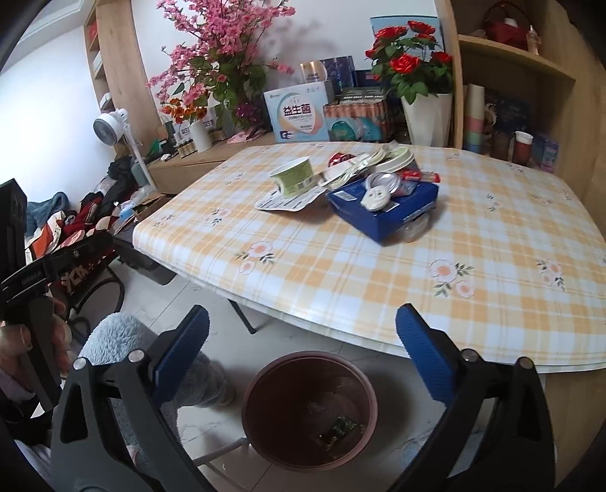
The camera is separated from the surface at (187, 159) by four feet.
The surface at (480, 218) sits one foot from the camera.
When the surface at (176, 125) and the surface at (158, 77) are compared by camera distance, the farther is the surface at (176, 125).
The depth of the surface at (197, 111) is four feet.
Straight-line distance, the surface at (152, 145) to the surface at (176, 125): one foot.
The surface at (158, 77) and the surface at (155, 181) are three feet apart.
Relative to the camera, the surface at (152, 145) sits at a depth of five feet.
